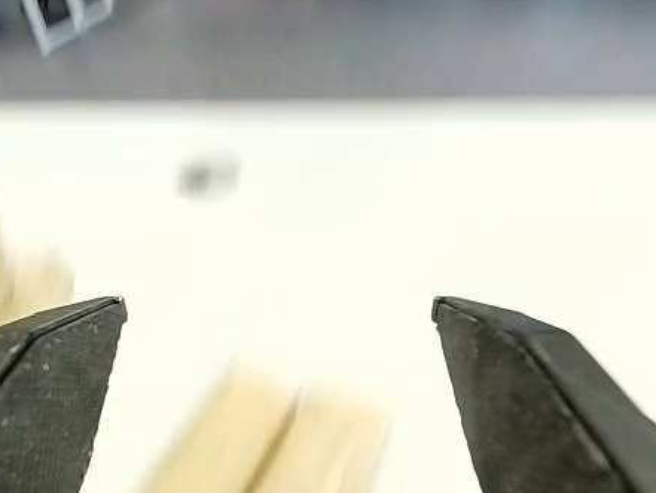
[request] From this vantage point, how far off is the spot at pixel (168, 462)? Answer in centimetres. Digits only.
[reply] 18.2
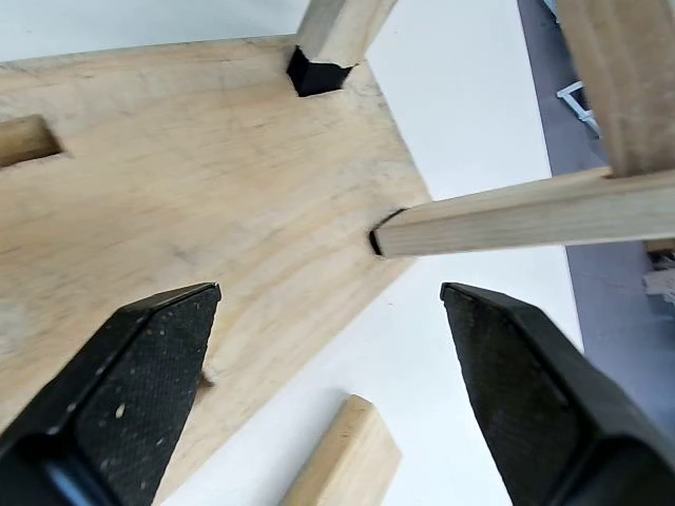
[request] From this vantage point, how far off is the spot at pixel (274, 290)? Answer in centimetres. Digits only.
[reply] 14.4
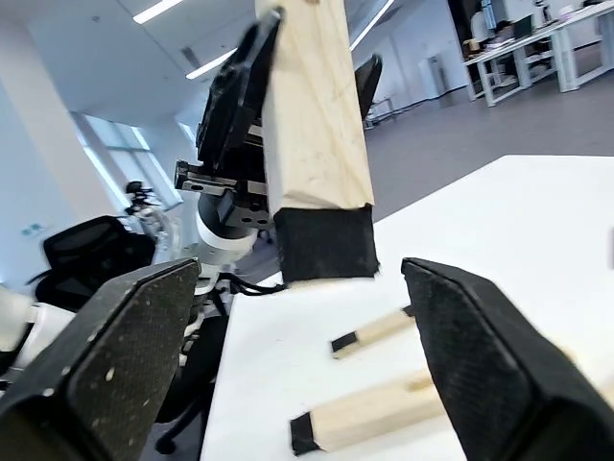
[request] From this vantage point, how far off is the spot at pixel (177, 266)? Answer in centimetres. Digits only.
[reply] 8.5
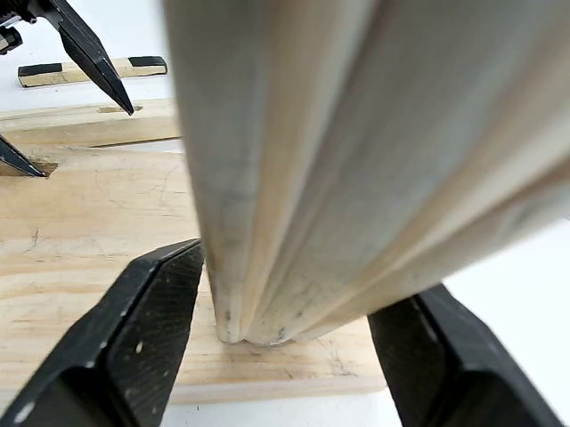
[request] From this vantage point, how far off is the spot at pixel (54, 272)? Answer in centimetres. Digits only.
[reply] 12.1
